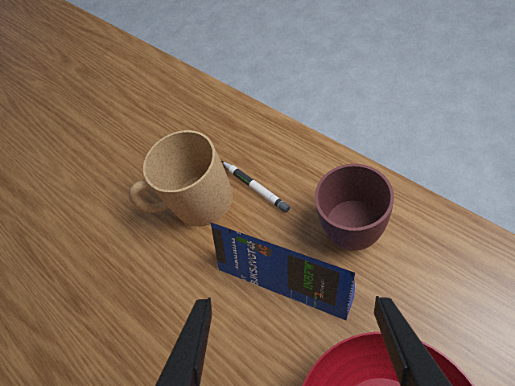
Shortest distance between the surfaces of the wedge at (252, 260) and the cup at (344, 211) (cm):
3.5
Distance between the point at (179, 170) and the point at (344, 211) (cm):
19.0
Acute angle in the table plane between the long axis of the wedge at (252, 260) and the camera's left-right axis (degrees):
25
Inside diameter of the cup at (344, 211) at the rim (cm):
6.3
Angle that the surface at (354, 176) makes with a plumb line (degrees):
2
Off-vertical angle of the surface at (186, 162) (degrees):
2
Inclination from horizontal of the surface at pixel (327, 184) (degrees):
88
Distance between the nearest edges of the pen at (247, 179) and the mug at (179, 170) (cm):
0.9
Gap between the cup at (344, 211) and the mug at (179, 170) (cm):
9.9
